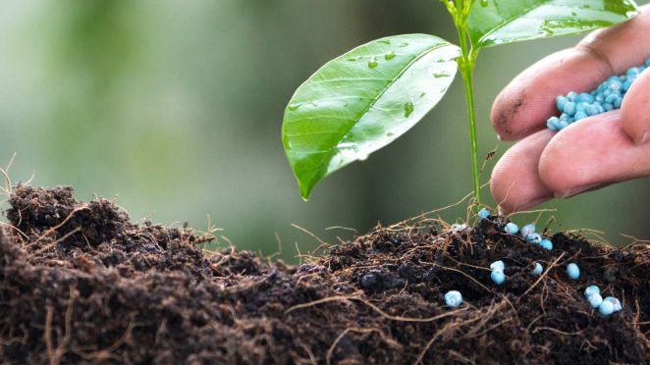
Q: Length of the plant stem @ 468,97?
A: 39 millimetres.
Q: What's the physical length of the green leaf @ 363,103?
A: 38 millimetres.
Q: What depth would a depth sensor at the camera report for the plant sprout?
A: 267 millimetres.
